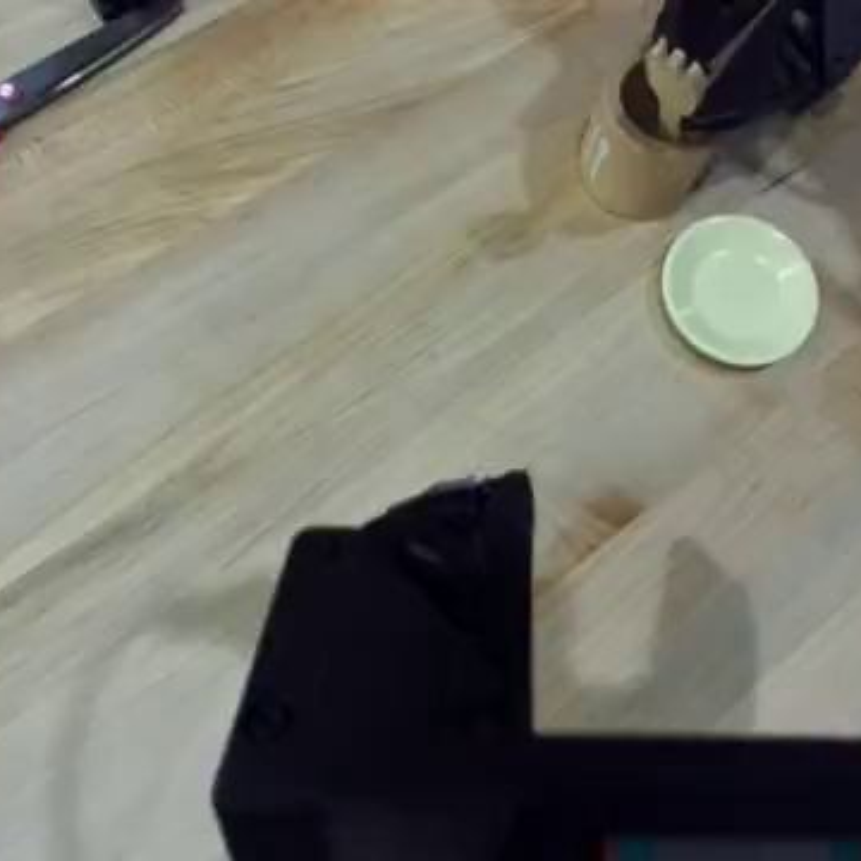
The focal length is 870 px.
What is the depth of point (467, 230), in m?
0.421
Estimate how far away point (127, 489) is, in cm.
36.7
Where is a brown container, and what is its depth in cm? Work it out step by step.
Position in the image: (642, 171)
Edge pixels: (596, 109), (678, 202)
Size in pixels = sqrt((678 - 596)**2 + (202 - 109)**2) = 124 px
Actual size ~ 6.0 cm
Depth = focal length * actual size / size in pixels = 870 * 6.0 / 124 = 42.1 cm
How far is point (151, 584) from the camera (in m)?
0.359
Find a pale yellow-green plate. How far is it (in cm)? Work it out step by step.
Position in the image: (737, 276)
Edge pixels: (682, 233), (797, 348)
Size in pixels = sqrt((797 - 682)**2 + (348 - 233)**2) = 163 px
Actual size ~ 7.9 cm
Depth = focal length * actual size / size in pixels = 870 * 7.9 / 163 = 42.2 cm
